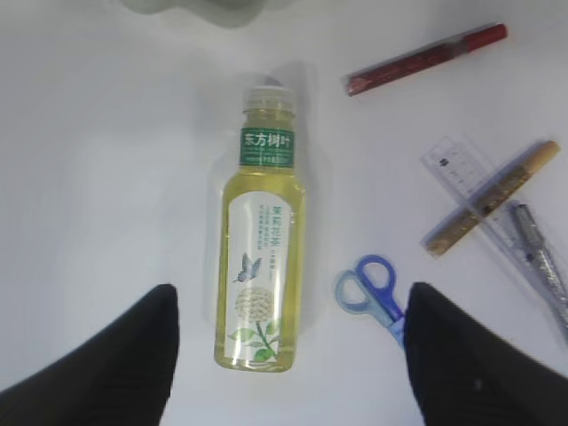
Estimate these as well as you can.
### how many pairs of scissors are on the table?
just one

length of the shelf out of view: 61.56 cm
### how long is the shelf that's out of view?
61.56 cm

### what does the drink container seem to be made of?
it looks like clear plastic.

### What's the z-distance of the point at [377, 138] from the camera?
358 mm or so.

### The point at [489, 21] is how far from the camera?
Close to 353 mm.

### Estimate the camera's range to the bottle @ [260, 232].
It's about 301 mm away.

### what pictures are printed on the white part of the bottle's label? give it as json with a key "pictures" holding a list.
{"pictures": ["butterfly", "flower", "green leaves"]}

